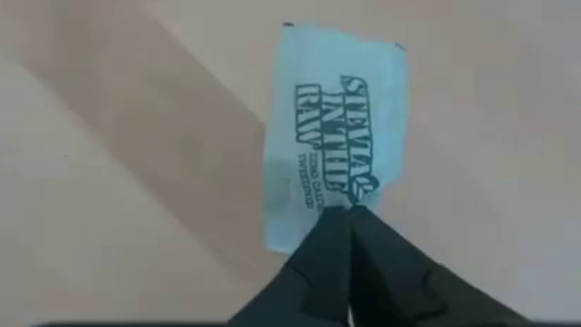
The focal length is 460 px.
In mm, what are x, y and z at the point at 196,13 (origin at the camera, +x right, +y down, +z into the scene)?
(-38, -60, 182)

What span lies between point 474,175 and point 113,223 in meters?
0.140

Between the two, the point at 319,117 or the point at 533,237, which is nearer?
the point at 319,117

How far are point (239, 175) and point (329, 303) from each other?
116 millimetres

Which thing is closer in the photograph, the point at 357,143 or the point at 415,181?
the point at 357,143

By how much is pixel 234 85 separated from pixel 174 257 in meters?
0.070

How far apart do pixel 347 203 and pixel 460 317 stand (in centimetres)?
5.8

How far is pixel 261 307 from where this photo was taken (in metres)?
0.061

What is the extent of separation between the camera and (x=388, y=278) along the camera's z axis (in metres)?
0.070

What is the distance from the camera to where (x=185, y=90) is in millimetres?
178

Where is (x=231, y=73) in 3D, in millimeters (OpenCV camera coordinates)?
(-23, -35, 179)

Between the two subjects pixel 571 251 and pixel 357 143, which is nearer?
pixel 357 143

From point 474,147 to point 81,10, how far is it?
16.6cm

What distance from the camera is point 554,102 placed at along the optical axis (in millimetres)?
178

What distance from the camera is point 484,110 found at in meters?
0.178

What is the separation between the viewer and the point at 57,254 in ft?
0.568

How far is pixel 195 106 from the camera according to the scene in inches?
6.99

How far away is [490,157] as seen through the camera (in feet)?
0.576

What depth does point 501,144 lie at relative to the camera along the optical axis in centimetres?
17.6

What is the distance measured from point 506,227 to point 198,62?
0.446ft

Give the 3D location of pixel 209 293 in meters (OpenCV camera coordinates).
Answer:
(-0.030, 0.049, 0.169)
